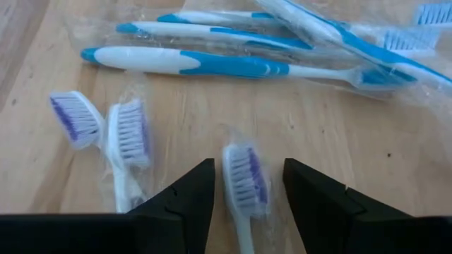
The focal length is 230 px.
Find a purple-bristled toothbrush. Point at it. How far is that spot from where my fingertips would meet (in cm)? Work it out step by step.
Where the fingertips would meet: at (249, 166), depth: about 10.9 cm
Purple-bristled toothbrush: at (247, 190), depth: about 9.9 cm
Forward = object depth - fingertip depth = 9.9 - 10.9 = -1.0 cm
Right of the fingertips: about -0.2 cm
Down from the fingertips: about 0.8 cm
Distance = sqrt(forward^2 + right^2 + down^2) = sqrt((-1.0)^2 + (-0.2)^2 + 0.8^2) = 1.3 cm
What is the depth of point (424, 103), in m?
0.122
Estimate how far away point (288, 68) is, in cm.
12.8
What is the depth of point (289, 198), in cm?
9.8
